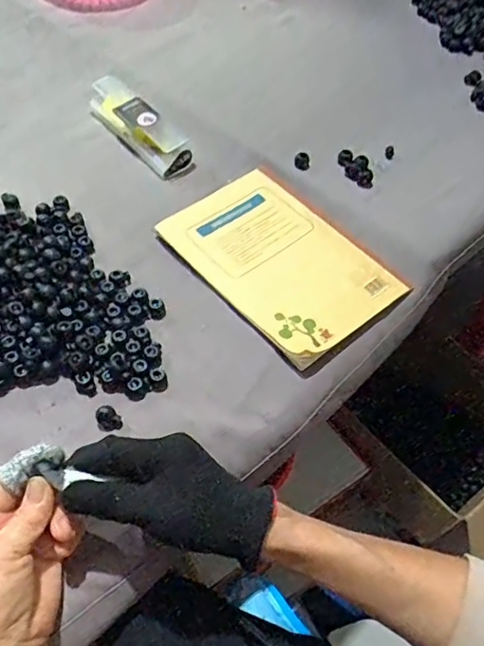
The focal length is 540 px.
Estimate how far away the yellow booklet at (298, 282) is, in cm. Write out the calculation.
Edge pixels: (212, 192), (356, 330)
Real size ~ 18.6 cm
Apparent size = sqrt((356 - 212)**2 + (330 - 192)**2) = 199 px
Distance = focal length * real size / apparent size = 540 * 18.6 / 199 = 50.5 cm
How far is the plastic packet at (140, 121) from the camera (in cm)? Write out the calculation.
Edge pixels: (93, 83), (187, 170)
Real size ~ 14.3 cm
Apparent size = sqrt((187 - 93)**2 + (170 - 83)**2) = 128 px
Distance = focal length * real size / apparent size = 540 * 14.3 / 128 = 60.3 cm
